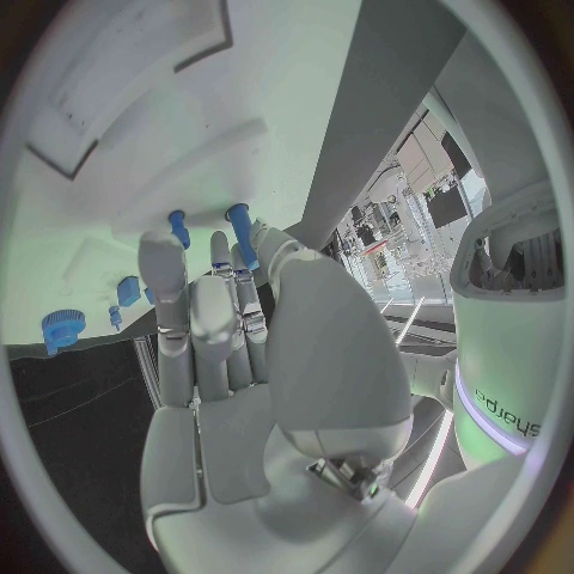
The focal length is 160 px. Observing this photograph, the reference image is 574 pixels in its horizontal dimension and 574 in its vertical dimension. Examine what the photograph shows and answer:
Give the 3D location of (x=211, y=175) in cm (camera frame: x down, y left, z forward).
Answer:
(-5.7, 4.4, 8.7)

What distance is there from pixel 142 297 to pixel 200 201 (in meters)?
0.17

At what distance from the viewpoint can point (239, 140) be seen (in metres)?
0.08

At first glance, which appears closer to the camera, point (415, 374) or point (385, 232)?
point (415, 374)

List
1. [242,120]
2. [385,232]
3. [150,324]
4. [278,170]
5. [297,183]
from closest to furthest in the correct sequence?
[242,120], [278,170], [297,183], [150,324], [385,232]

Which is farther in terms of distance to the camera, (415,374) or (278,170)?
(415,374)

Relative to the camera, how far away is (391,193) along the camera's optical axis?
1.85m

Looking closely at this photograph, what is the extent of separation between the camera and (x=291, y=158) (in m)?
0.12

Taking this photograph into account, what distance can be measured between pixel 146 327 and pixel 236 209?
0.36 meters

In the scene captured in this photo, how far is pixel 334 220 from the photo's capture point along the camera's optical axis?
0.34m

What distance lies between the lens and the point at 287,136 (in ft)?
0.31

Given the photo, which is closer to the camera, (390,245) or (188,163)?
(188,163)

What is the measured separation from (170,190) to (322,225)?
0.31m

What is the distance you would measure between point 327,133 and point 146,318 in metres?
0.38

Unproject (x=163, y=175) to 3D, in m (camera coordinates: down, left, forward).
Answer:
(-0.048, 0.064, 0.065)

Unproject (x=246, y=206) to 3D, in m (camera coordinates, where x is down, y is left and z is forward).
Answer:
(-0.056, 0.030, 0.132)

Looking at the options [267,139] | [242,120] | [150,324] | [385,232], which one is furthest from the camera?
[385,232]

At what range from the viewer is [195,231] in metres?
0.13

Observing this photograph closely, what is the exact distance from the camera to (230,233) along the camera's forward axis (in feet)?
0.54

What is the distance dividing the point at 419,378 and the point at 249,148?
20.87 inches

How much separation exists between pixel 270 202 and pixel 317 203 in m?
0.10

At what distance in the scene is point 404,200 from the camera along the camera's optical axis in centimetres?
193.6

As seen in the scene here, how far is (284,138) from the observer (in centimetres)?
9.3
